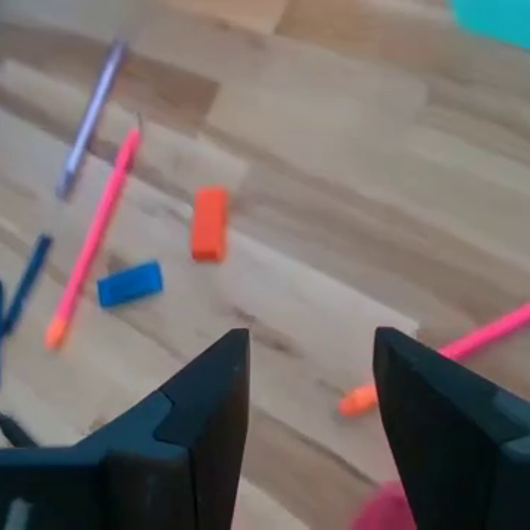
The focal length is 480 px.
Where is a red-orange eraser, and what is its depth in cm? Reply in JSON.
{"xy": [209, 215], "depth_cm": 32.1}
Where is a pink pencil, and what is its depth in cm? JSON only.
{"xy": [55, 336], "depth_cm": 35.5}
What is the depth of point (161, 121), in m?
0.354
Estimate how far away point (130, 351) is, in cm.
33.4
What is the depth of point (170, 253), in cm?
33.3
